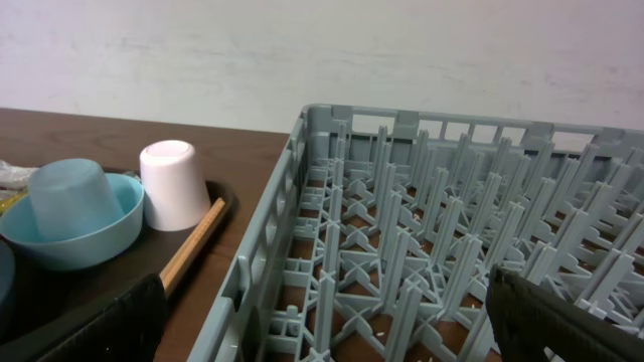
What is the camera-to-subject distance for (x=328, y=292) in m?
0.20

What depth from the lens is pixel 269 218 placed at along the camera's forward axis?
0.25 meters

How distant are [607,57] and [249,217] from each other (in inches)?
22.87

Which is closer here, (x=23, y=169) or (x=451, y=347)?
(x=451, y=347)

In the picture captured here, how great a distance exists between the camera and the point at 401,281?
0.30 m

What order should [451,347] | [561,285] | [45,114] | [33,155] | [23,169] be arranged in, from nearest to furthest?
[451,347], [561,285], [23,169], [33,155], [45,114]

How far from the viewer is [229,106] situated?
0.61 meters

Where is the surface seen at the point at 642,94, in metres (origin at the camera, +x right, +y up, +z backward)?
(0.510, 0.135, -0.512)

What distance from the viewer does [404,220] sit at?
385mm

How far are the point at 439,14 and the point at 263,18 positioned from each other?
27.6 centimetres

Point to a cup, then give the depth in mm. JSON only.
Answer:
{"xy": [173, 185], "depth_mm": 338}

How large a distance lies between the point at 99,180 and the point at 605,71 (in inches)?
27.52

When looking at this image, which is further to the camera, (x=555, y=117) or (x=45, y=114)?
(x=45, y=114)

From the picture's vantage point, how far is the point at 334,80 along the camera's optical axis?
22.12 inches

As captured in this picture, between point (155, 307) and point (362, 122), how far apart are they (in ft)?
1.49

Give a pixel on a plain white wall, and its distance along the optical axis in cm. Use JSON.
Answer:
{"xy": [302, 50], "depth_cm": 54.4}

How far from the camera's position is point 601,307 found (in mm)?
280

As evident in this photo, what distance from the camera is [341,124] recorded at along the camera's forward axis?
473mm

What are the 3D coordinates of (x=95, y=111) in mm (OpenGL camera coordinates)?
(-449, 138, -649)
